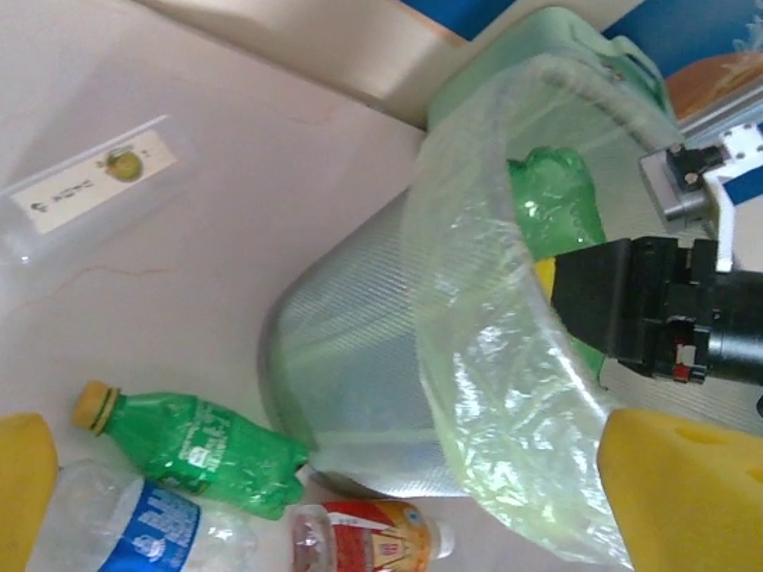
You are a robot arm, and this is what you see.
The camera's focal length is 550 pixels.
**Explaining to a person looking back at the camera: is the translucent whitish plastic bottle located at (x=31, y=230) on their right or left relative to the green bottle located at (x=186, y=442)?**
Right.

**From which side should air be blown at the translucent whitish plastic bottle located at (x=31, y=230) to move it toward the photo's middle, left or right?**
Left.

